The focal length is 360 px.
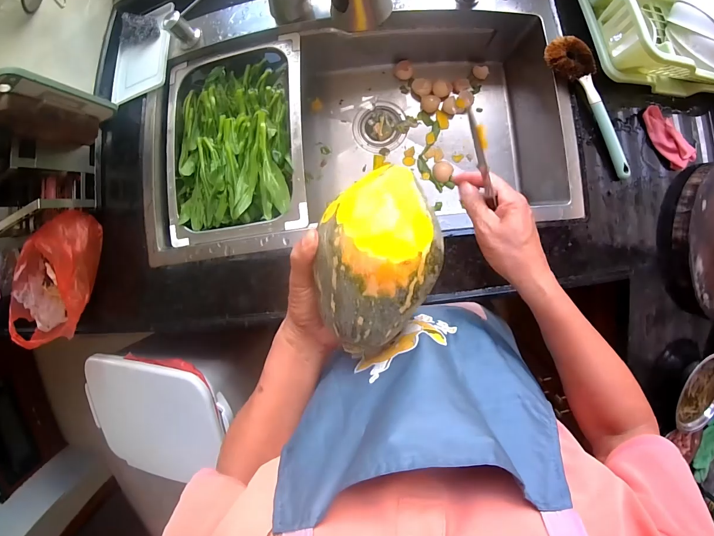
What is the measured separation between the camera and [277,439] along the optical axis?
1.171 feet

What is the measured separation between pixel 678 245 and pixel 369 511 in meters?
0.670

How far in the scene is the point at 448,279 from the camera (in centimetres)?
51.8

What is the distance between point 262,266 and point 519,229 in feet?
1.268

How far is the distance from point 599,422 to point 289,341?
351mm

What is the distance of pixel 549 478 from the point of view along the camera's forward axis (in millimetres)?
189

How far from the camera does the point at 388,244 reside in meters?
0.282

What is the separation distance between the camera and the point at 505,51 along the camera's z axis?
617 mm

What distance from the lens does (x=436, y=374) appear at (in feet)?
0.892

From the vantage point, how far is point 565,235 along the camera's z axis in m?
0.496

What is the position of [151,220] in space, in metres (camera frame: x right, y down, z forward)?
(-0.371, -0.079, 0.563)

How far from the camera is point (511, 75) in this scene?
0.665 meters

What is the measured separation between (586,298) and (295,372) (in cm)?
63.1

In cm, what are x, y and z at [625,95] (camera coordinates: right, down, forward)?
(45.2, -31.0, 44.6)

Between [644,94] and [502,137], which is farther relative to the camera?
[502,137]

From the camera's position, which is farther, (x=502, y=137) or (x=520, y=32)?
(x=502, y=137)

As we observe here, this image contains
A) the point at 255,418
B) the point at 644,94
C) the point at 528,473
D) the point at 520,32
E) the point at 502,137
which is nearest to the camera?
the point at 528,473

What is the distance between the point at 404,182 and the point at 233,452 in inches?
13.39

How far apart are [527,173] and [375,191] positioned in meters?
0.564

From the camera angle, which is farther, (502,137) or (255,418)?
(502,137)

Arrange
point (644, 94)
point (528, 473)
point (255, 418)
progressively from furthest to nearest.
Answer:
point (644, 94)
point (255, 418)
point (528, 473)

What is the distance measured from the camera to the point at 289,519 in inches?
7.74

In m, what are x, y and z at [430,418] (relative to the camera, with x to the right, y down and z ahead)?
(0.043, 0.097, 0.213)
